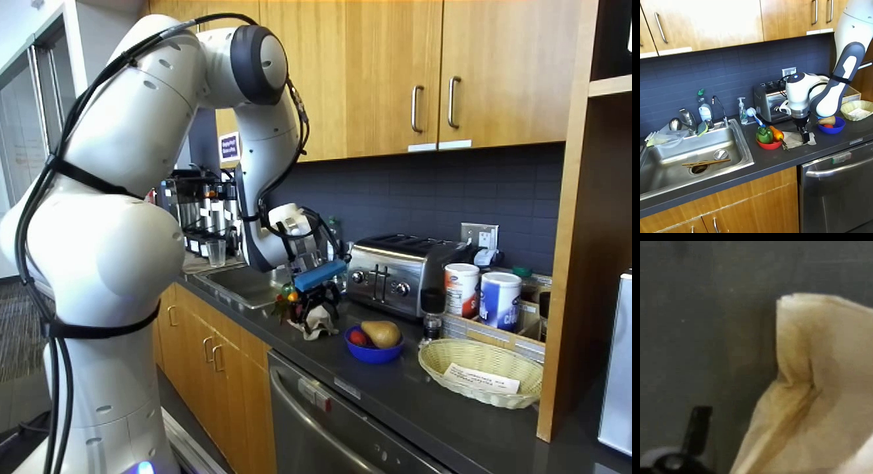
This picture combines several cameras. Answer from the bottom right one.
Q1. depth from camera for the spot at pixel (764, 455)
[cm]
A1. Roughly 16.4 cm

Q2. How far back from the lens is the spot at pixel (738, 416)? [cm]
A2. Roughly 18.1 cm

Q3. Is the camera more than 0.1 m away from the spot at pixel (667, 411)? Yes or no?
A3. Yes

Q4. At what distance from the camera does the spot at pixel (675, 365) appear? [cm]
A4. Roughly 18.5 cm

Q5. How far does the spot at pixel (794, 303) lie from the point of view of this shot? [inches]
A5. Roughly 6.4 in

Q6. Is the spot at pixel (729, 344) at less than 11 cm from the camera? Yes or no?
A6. No

